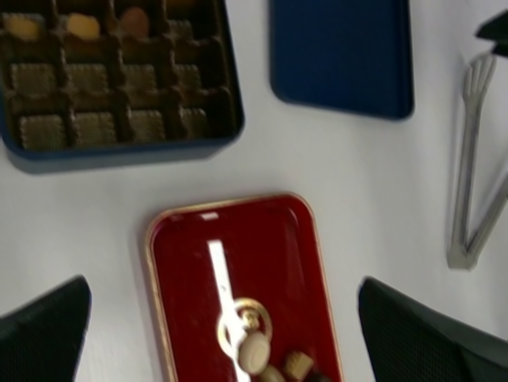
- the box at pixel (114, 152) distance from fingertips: 206 millimeters
